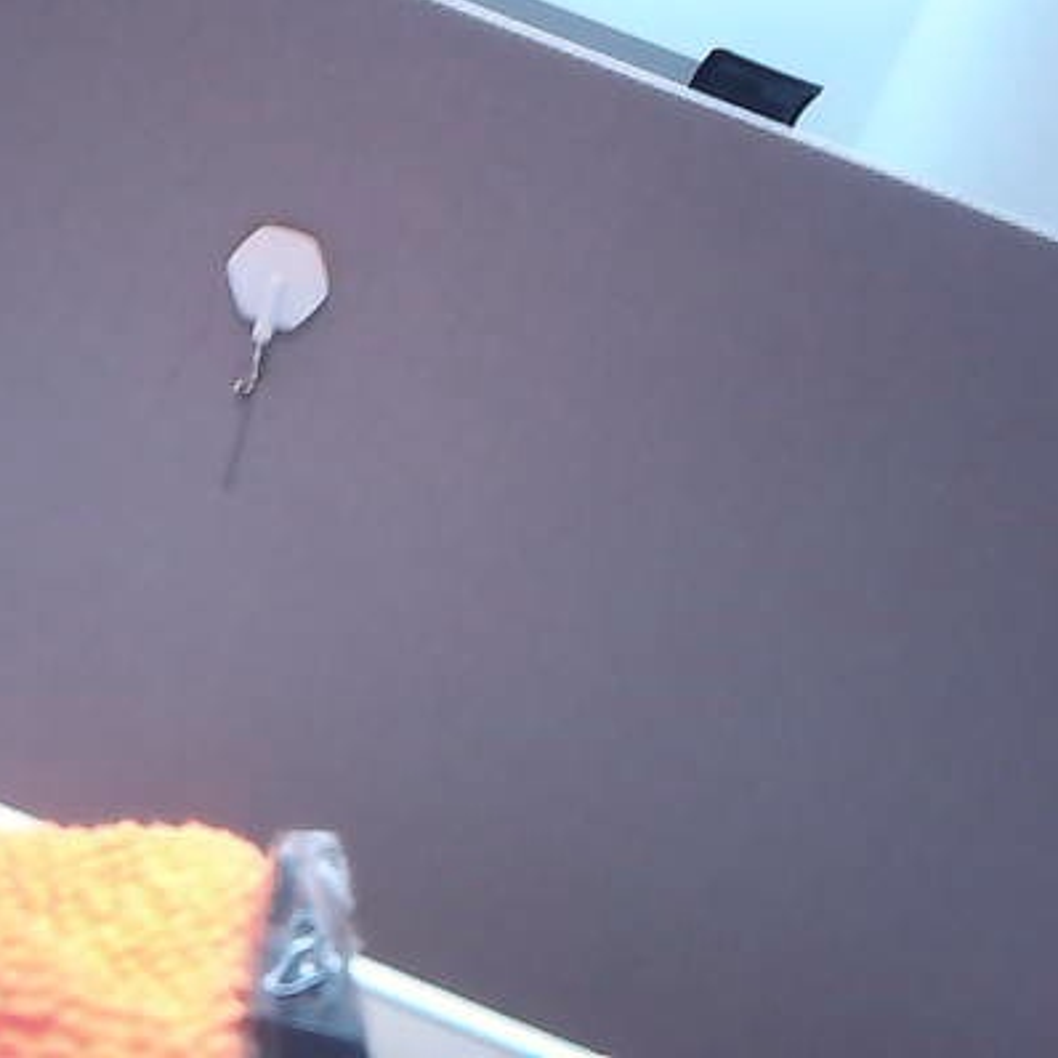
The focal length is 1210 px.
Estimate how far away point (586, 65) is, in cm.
33.5
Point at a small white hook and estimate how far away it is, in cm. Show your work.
Position in the image: (277, 280)
Endpoints: (238, 312), (323, 304)
Size in pixels = sqrt((323 - 238)**2 + (312 - 304)**2) = 85 px
Real size ~ 2.7 cm
Depth = focal length * real size / size in pixels = 1210 * 2.7 / 85 = 38.4 cm
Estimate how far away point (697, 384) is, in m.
0.36
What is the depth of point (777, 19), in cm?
338.7
